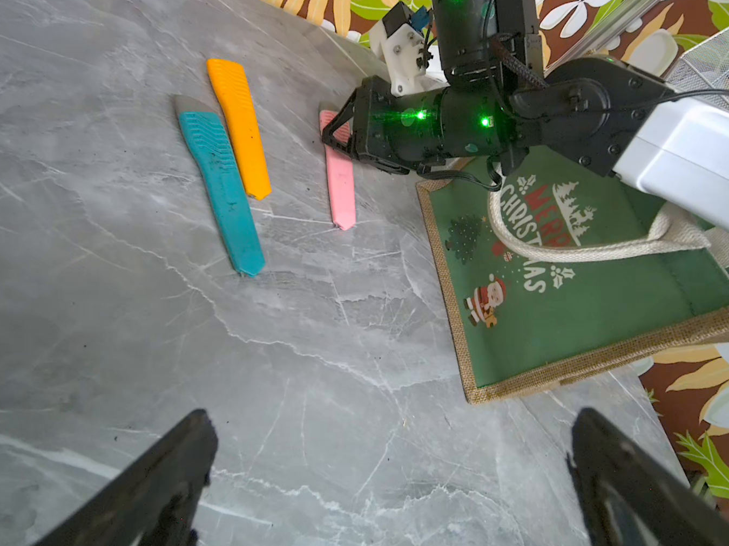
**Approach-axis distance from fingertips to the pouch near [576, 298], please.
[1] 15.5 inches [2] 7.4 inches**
2

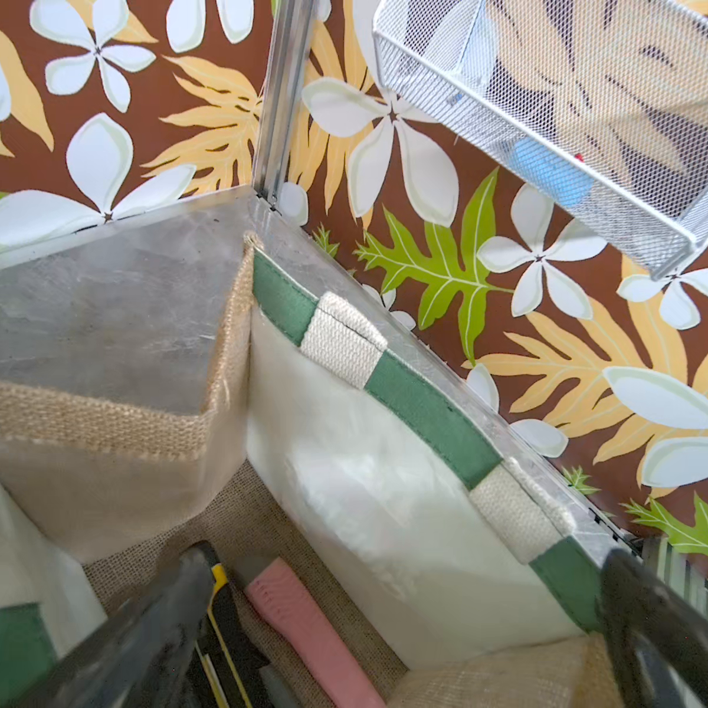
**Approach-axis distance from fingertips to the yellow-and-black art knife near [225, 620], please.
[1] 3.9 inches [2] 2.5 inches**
1

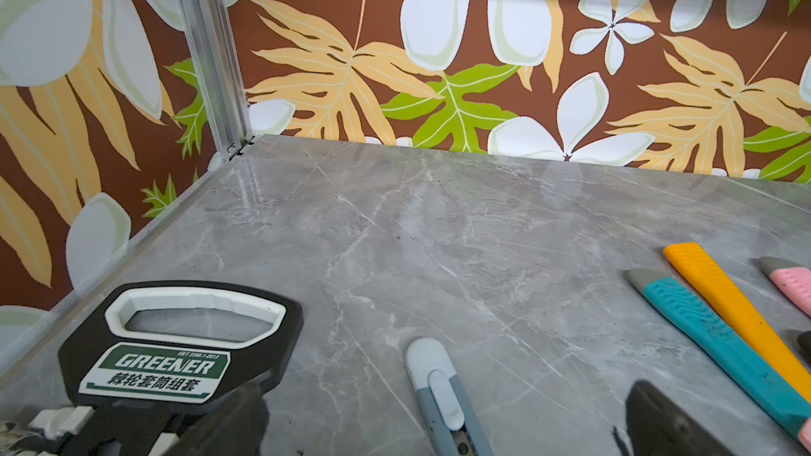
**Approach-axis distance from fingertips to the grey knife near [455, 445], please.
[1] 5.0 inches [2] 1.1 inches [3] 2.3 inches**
3

